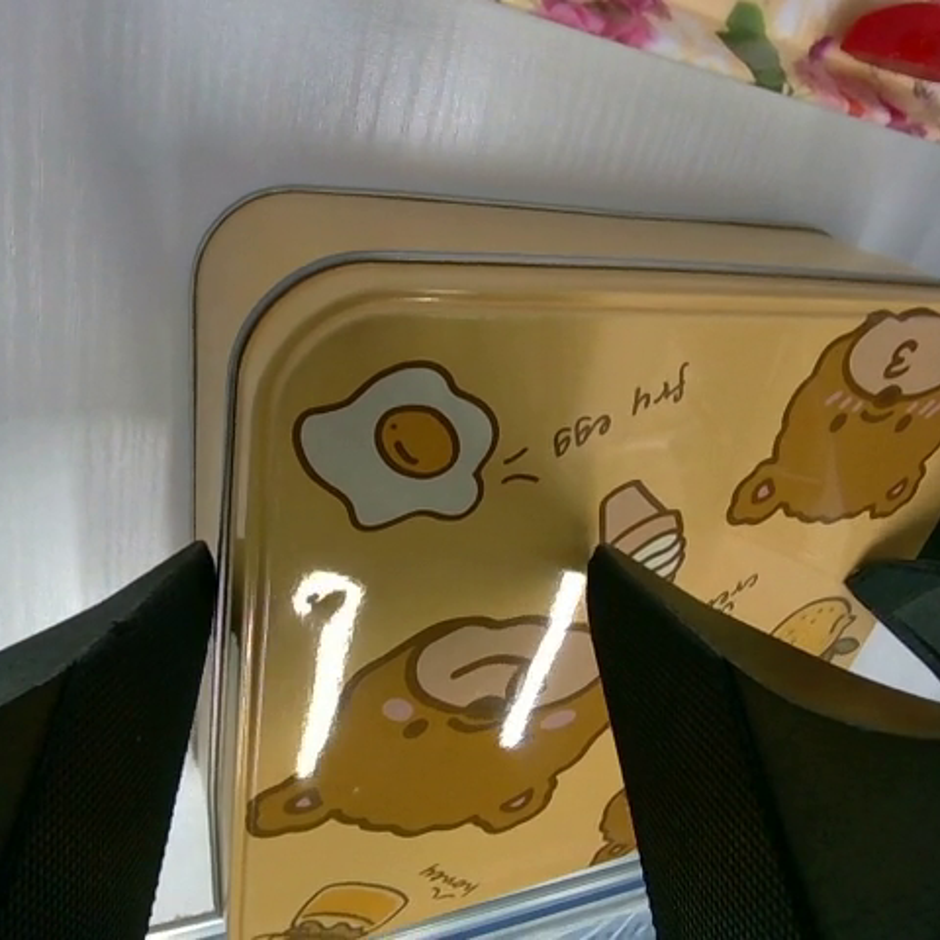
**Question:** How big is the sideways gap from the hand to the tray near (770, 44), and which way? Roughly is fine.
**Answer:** right 0.08 m

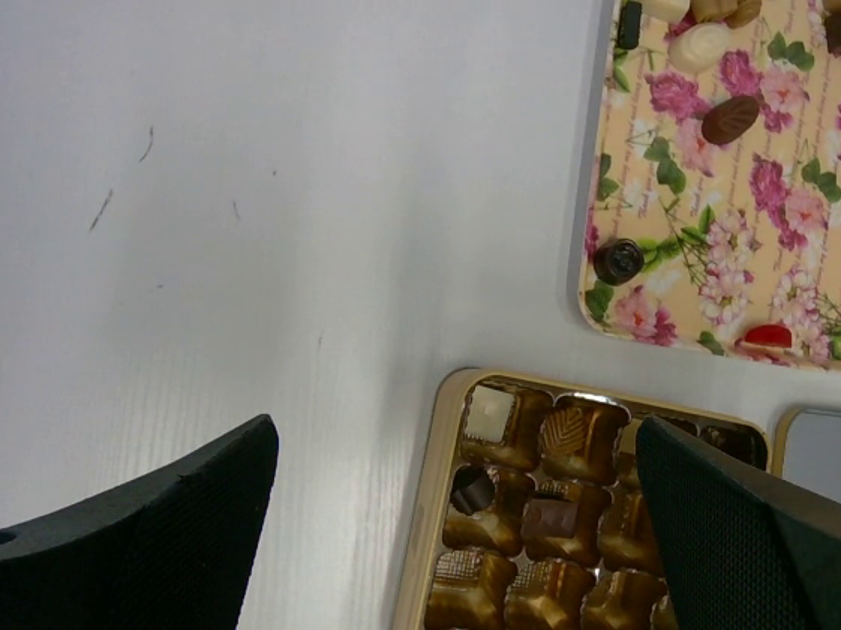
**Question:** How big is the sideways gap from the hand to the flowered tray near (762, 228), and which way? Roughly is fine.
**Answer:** right 0.20 m

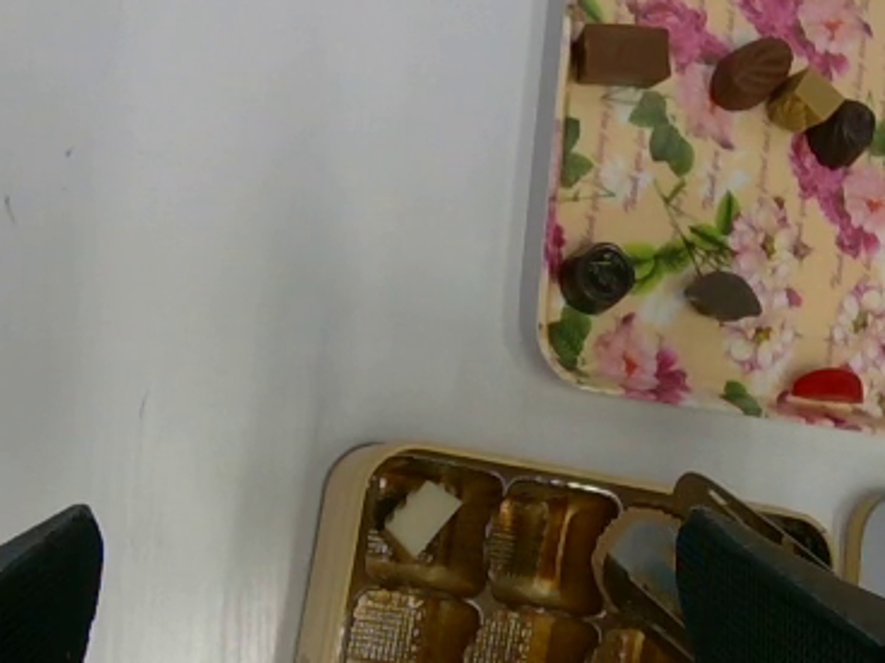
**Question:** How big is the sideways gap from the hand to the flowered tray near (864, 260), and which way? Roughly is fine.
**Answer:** right 0.20 m

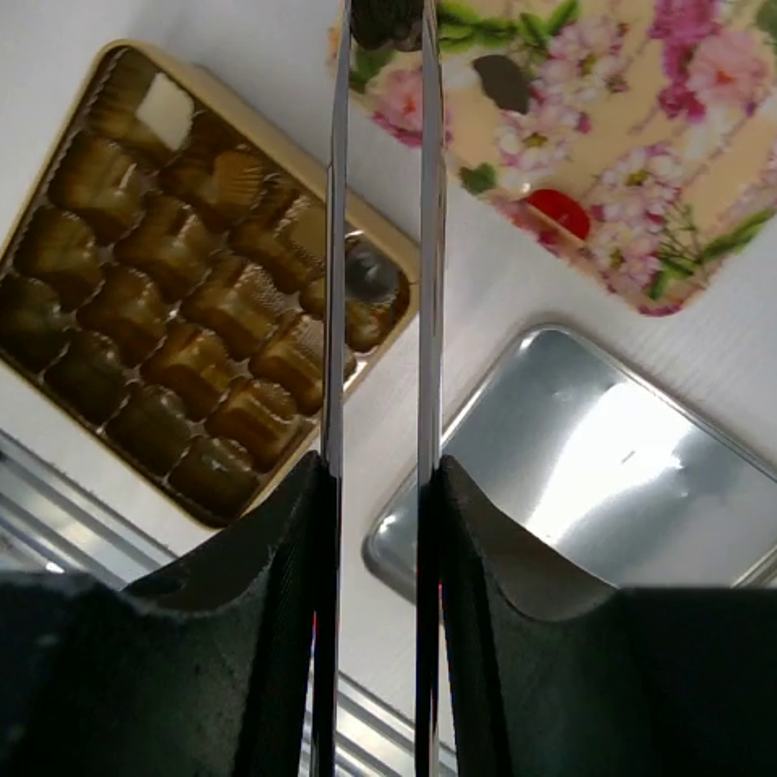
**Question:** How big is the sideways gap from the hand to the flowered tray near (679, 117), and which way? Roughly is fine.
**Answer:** right 0.13 m

